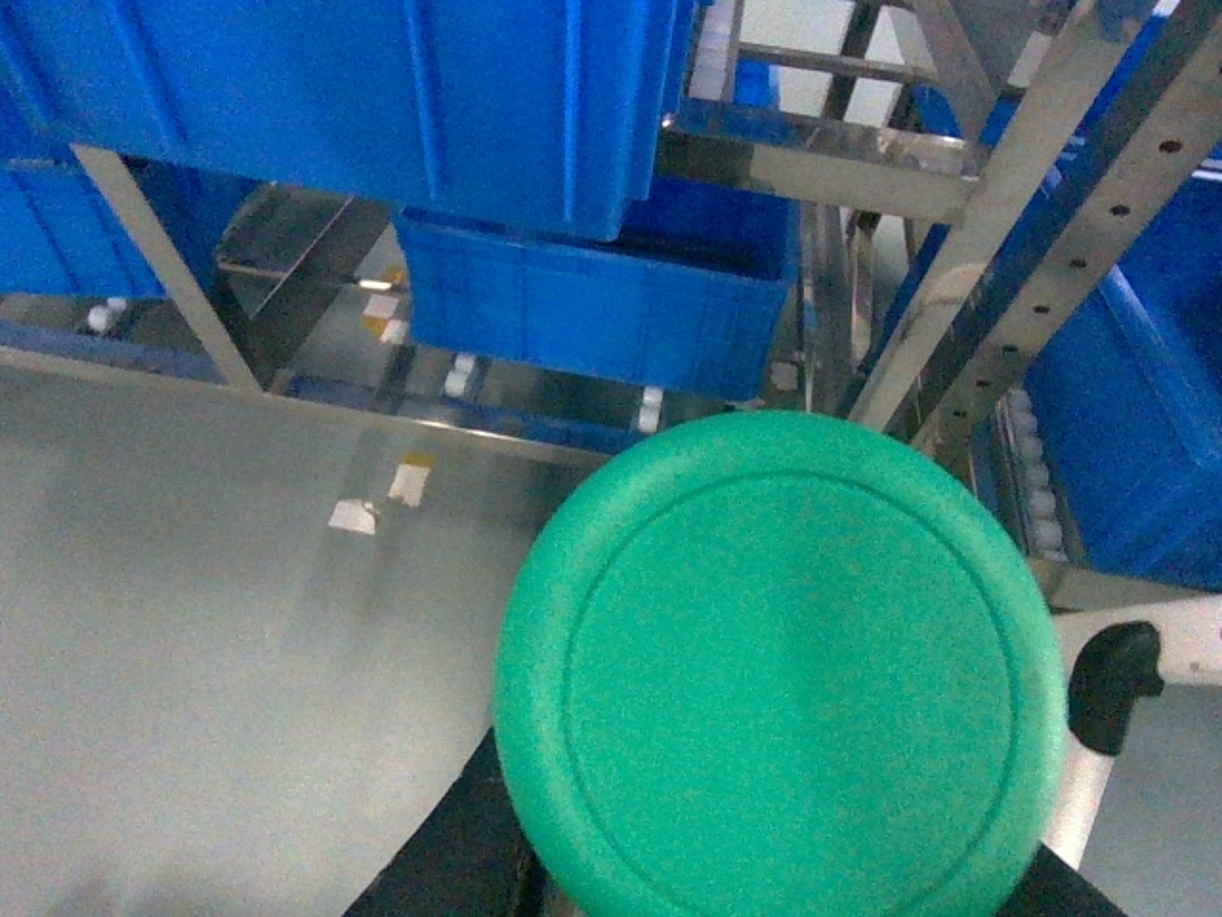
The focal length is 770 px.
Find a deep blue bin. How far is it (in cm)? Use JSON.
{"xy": [669, 306], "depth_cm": 81.7}
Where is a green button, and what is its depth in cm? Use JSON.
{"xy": [783, 688], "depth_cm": 6.6}
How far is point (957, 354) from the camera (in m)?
0.704
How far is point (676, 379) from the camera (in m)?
0.884
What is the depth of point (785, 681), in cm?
6.6
